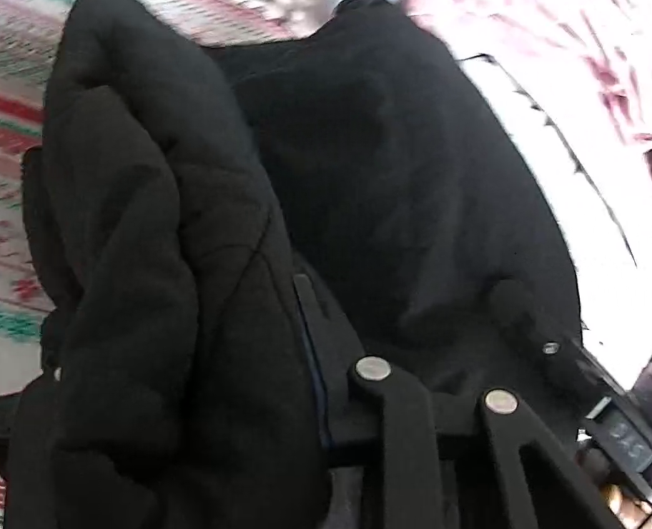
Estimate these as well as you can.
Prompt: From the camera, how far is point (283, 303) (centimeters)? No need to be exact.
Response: Estimated at 10 cm.

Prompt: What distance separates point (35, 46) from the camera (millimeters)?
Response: Approximately 253 mm.

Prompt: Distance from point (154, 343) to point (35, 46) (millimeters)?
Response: Roughly 309 mm.

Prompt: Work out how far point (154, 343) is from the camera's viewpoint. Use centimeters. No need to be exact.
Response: Around 8 cm.

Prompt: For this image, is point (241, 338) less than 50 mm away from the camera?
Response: No.

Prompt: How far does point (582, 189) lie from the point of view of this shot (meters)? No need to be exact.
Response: I'd estimate 0.61 m.

